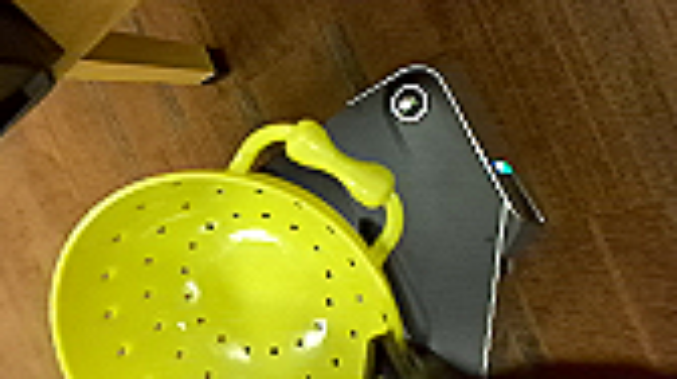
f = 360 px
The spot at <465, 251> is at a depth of 536 millimetres.
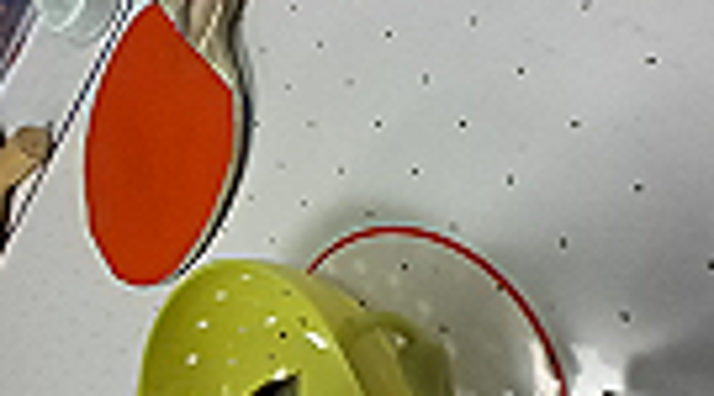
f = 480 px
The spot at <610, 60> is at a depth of 134 millimetres.
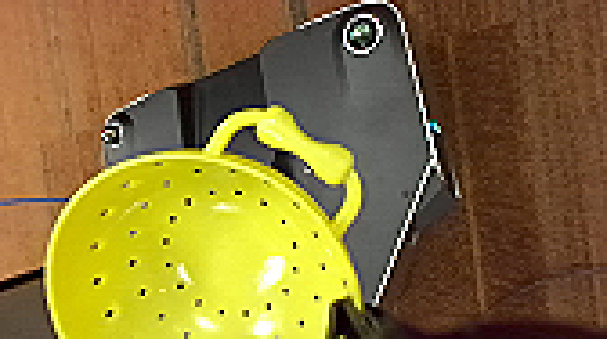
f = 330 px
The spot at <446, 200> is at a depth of 415 millimetres.
